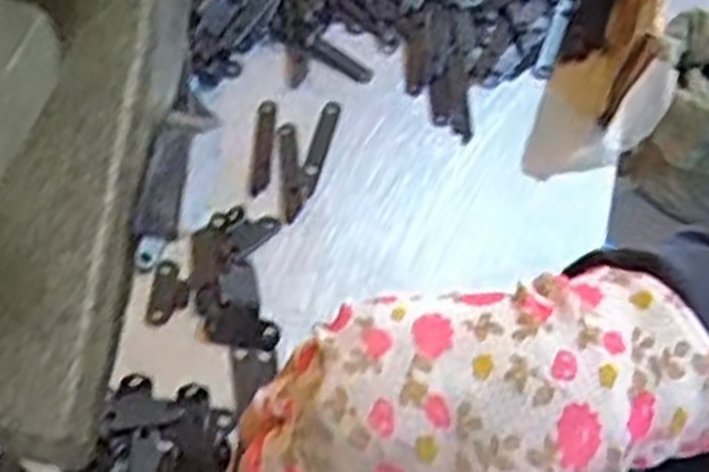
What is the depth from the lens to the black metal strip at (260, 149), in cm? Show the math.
Opposite edges: (268, 100), (257, 196)
Real size parallel to the image plane ~ 4.3 cm
Size in the image = sqrt((268 - 257)**2 + (196 - 100)**2) = 97 px
Focal length ~ 990 px
Distance = focal length * real size / size in the image = 990 * 4.3 / 97 = 43.9 cm
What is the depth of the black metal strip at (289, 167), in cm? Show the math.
Opposite edges: (286, 123), (291, 223)
Real size parallel to the image plane ~ 4.3 cm
Size in the image = sqrt((291 - 286)**2 + (223 - 123)**2) = 100 px
Distance = focal length * real size / size in the image = 990 * 4.3 / 100 = 42.6 cm
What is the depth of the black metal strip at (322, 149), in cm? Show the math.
Opposite edges: (336, 101), (303, 196)
Real size parallel to the image plane ~ 4.4 cm
Size in the image = sqrt((336 - 303)**2 + (196 - 101)**2) = 101 px
Distance = focal length * real size / size in the image = 990 * 4.4 / 101 = 43.1 cm
